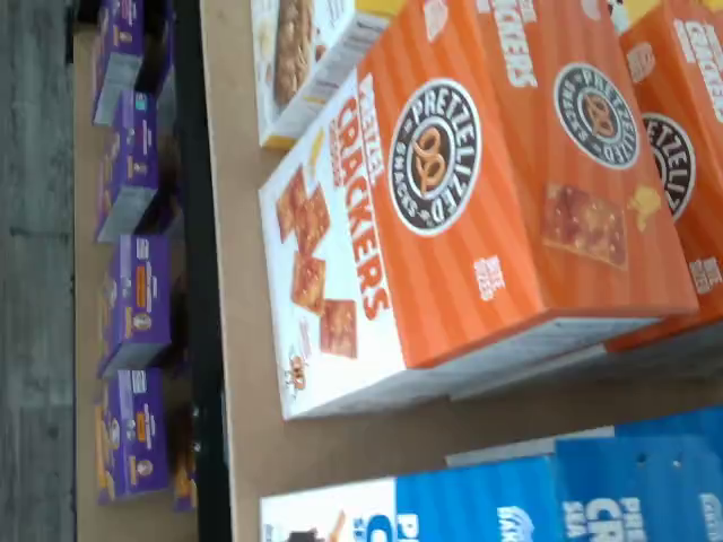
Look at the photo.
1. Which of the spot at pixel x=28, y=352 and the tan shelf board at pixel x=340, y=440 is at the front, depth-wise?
tan shelf board at pixel x=340, y=440
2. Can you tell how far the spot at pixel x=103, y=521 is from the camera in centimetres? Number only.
89.5
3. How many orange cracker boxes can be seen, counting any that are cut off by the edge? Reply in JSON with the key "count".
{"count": 2}
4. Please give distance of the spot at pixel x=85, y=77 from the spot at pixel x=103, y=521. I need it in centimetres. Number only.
69.3
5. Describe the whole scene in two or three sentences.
Orange and white cracker boxes stand on a tan shelf, with blue boxes at the bottom of the picture and a partly yellow box near the top. To the left, past a dark shelf edge, purple boxes are lined up on another tan surface. A grey, wood-look floor runs along the left side.
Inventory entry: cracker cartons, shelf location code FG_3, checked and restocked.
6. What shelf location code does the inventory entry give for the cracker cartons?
The shelf location code is FG_3.
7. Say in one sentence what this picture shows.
Boxes of crackers and other packaged goods are standing on tan shelves, seen at a sideways angle.
